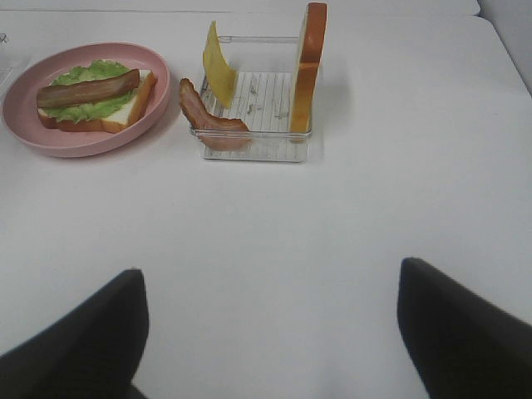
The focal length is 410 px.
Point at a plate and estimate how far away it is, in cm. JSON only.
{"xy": [19, 110], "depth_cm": 52.3}
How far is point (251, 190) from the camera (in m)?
0.451
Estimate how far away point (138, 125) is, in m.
0.483
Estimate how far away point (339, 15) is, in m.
0.674
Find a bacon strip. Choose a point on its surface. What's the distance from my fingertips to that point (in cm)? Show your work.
Where the fingertips would meet: pixel (266, 292), depth ≈ 12.0 cm
Bacon strip: pixel (95, 91), depth ≈ 51.8 cm
Ahead = object depth - fingertip depth = 51.8 - 12.0 = 39.8 cm
Right of the fingertips ≈ -21.2 cm
Down from the fingertips ≈ -14.7 cm
Total distance = √(ahead² + right² + down²) = √(39.8² + (-21.2)² + (-14.7)²) = 47.4 cm
